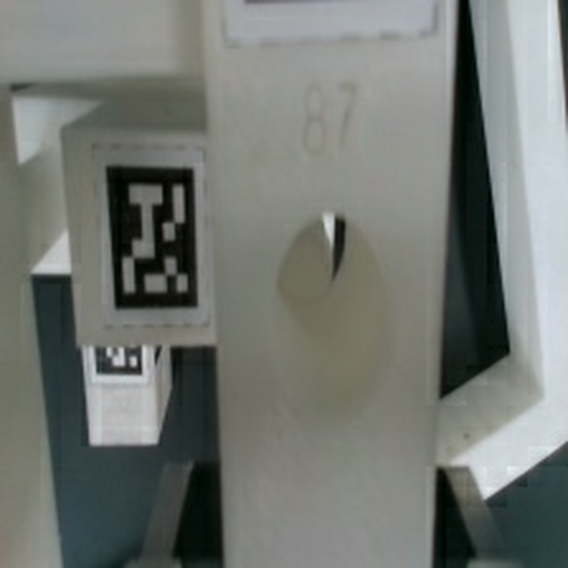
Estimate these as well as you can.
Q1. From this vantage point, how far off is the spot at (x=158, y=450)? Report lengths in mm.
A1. Around 219 mm.

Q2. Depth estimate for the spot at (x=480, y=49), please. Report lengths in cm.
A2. 18.9 cm, roughly.

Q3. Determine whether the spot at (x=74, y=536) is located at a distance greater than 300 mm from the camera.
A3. No

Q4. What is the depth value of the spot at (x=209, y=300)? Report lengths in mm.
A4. The camera is 96 mm from the spot at (x=209, y=300).

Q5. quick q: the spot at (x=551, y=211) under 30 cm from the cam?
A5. Yes

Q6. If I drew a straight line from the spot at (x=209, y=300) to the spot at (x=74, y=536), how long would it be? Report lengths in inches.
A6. My estimate is 7.1 in.

